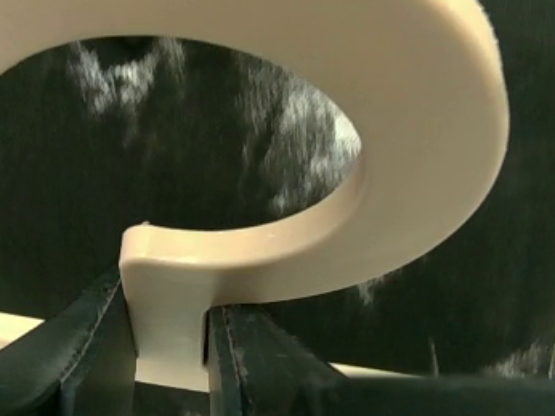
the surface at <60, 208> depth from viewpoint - 0.134 m
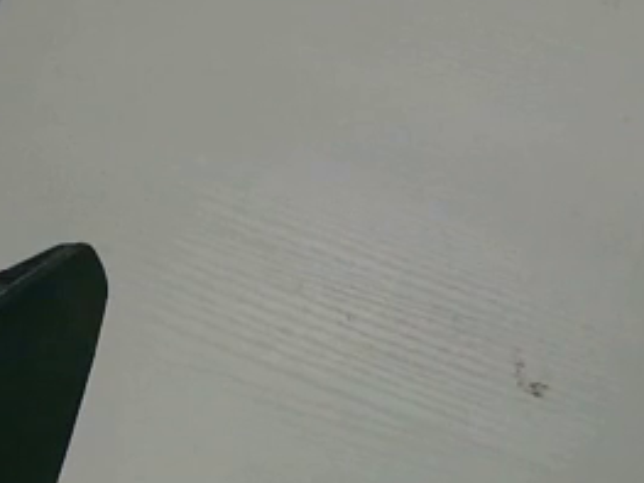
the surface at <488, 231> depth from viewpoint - 0.418 m
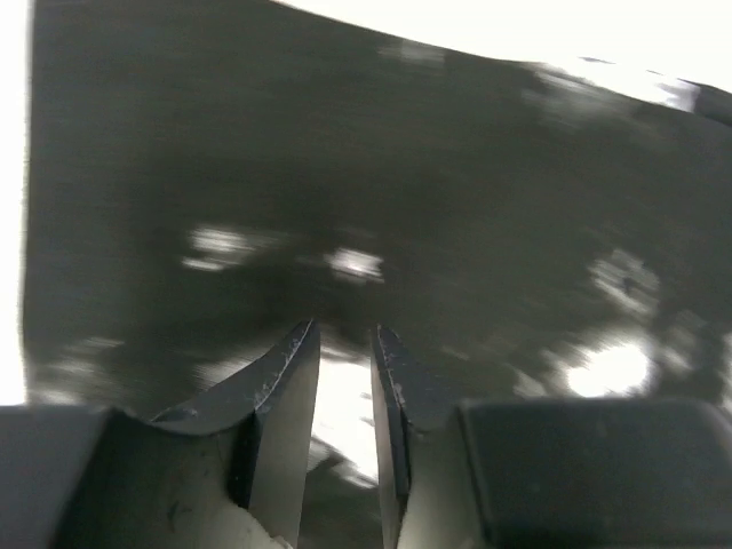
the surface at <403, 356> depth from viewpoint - 0.109 m
